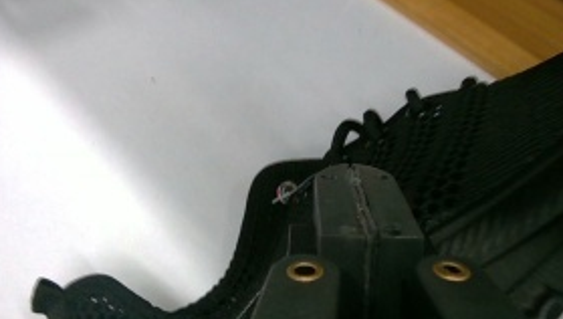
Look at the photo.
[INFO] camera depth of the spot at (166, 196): 20 centimetres.
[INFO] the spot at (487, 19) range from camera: 25 centimetres.
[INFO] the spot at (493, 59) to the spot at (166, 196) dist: 18 centimetres.
